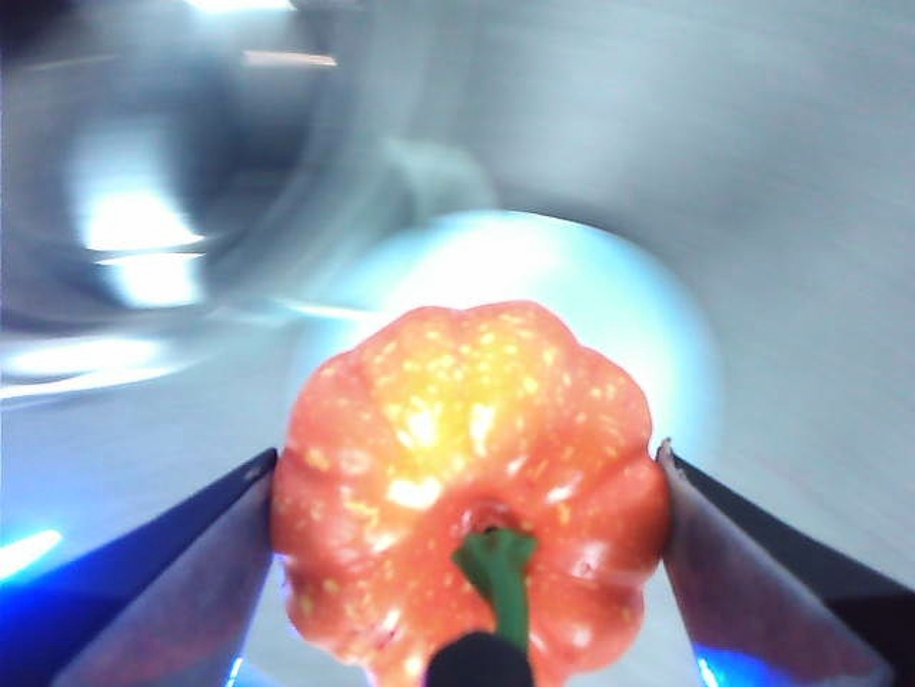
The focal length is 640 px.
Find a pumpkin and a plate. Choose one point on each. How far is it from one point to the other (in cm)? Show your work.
Pumpkin: at (472, 478), depth ≈ 11.1 cm
Plate: at (645, 308), depth ≈ 35.2 cm
Gap in the image plane ≈ 10.4 cm
Depth gap = 35.2 − 11.1 = 24.1 cm
Distance = √(gap in the image plane² + depth gap²) = √(10.4² + 24.1²) = 26.2 cm
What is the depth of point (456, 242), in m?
0.339
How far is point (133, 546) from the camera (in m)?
0.089
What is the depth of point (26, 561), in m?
0.335
